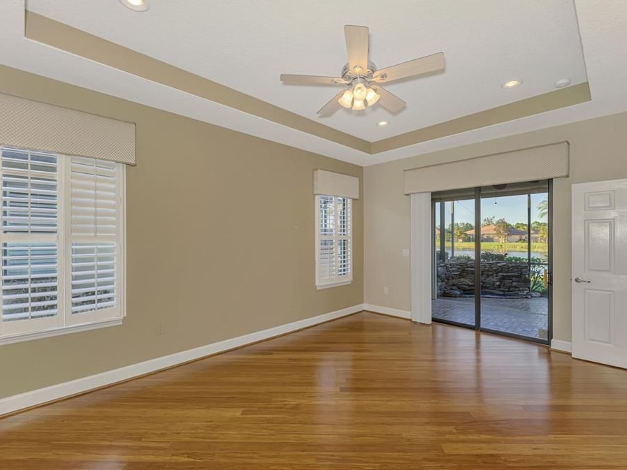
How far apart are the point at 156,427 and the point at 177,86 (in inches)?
114

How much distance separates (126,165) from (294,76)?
191 cm

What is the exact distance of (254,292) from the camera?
402cm

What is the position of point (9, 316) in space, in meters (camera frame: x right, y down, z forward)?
(-2.40, 0.64, 2.30)

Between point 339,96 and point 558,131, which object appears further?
point 558,131

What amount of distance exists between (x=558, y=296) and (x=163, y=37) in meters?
5.08

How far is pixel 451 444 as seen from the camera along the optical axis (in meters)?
2.06

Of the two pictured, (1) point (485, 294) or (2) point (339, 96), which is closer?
(2) point (339, 96)

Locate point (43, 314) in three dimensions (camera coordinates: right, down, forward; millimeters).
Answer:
(-2249, 664, 2439)

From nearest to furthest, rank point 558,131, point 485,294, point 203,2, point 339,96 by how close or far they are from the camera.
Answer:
1. point 203,2
2. point 339,96
3. point 558,131
4. point 485,294

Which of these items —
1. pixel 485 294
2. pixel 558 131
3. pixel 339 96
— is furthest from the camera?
pixel 485 294

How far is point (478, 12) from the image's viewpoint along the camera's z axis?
2.17 metres

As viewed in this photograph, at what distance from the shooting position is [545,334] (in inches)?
160

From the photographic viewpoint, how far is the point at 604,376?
3.09 m

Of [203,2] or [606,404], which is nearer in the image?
[203,2]

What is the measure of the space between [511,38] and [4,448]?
4765 mm

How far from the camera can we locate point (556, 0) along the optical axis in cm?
205

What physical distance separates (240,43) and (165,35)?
58 centimetres

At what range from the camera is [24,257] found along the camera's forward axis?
2.37m

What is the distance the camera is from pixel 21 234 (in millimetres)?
2373

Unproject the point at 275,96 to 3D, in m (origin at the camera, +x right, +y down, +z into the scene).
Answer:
(-0.43, -1.57, 3.38)

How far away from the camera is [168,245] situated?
127 inches

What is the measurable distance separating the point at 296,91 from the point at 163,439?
335 cm
